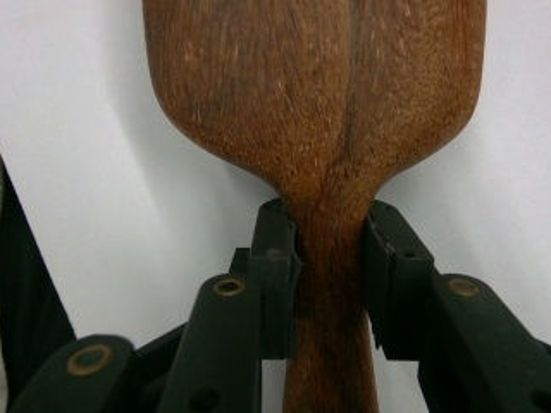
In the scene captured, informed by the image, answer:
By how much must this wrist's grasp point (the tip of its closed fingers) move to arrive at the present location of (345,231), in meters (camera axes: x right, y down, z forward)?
(0.001, -0.001, -0.029)

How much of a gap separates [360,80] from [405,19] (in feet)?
0.046

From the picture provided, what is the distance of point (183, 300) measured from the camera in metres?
0.112

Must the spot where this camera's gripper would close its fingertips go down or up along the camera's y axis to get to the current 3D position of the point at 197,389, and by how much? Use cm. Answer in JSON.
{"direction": "down", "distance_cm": 1.6}

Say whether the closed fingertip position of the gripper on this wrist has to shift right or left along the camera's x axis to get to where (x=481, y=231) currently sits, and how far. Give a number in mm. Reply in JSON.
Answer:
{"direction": "right", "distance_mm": 54}

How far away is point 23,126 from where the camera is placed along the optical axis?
11.2cm

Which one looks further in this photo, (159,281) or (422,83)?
(159,281)

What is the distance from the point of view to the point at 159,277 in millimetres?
111

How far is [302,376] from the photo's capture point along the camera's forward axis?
3.33 inches

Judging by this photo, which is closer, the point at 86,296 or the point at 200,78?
the point at 200,78

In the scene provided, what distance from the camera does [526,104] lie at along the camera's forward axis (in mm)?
125

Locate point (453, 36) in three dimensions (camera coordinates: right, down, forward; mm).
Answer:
(35, -33, 71)

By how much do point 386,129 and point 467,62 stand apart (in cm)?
2.1

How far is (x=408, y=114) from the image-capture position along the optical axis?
0.076 m

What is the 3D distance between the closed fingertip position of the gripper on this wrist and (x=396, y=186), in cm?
2.7

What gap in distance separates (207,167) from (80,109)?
1.83 inches

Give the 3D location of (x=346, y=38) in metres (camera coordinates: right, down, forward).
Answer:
(0.014, -0.033, 0.072)

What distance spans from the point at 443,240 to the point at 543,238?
0.036 metres

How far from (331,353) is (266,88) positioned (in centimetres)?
5.9

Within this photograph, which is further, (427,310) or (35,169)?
(35,169)

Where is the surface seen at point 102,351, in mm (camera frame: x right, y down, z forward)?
(-26, 22, 57)

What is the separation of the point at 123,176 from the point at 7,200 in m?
0.101

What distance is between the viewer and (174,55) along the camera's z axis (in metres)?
0.075

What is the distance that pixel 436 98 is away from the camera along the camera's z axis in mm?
75

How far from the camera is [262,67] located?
0.243 ft
